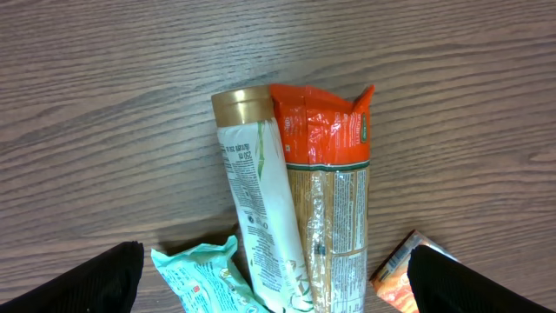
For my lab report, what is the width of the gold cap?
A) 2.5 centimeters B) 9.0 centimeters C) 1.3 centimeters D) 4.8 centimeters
A
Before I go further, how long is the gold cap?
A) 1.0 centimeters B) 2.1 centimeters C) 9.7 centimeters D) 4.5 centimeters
D
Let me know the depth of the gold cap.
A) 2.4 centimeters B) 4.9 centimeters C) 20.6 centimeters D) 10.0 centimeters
C
